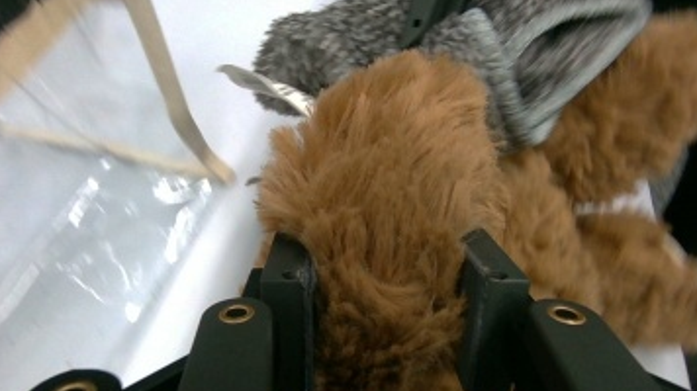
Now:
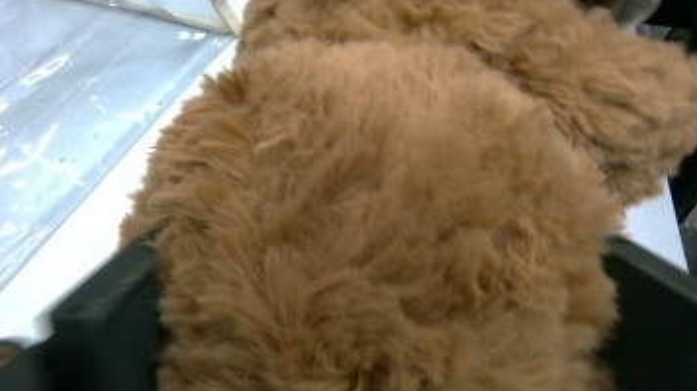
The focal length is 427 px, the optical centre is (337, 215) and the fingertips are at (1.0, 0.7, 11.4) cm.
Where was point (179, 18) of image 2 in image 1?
[165, 166]
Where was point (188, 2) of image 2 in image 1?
[170, 153]
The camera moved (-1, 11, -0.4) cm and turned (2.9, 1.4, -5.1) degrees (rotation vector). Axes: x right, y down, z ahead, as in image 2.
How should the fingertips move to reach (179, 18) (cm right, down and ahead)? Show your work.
In image 1: (165, 166)
Lens distortion: small
Corrected for the turn = (165, 166) rotated by (-2.9, -1.4, 5.1) degrees = (158, 172)
Shift in y = 172 - 18 = 154 px
Pixels from centre = 172 - 215 = -43 px
Depth = (focal length * move down - pixels from centre * move ahead) / shift = (427 * 11 - (-43) * (-0.4)) / 154 = (4697 - 17.2) / 154 = 4679.8 / 154 = 30.4 cm
Right of the camera ≈ -11.4 cm
Down from the camera ≈ -14.2 cm
From the fingertips = (right, down, depth) - fingertips = (-11.4, -14.2, 30.4) - (1.0, 0.7, 11.4) = (-12.4, -14.9, 19.0) cm
Between the fingers? no
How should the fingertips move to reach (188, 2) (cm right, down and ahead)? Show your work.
In image 1: (170, 153)
Lens distortion: small
Corrected for the turn = (170, 153) rotated by (-2.9, -1.4, 5.1) degrees = (164, 159)
Shift in y = 159 - 2 = 157 px
Pixels from centre = 159 - 215 = -56 px
Depth = (focal length * move down - pixels from centre * move ahead) / shift = (427 * 11 - (-56) * (-0.4)) / 157 = (4697 - 22.4) / 157 = 4674.6 / 157 = 29.8 cm
Right of the camera = (x - centre x) * depth / focal length = (188 - 337) * 29.8 / 427 = -10.4 cm
Down from the camera = (y - centre y) * depth / focal length = (2 - 215) * 29.8 / 427 = -14.9 cm
From the fingertips = (right, down, depth) - fingertips = (-10.4, -14.9, 29.8) - (1.0, 0.7, 11.4) = (-11.4, -15.6, 18.4) cm
Between the fingers? no
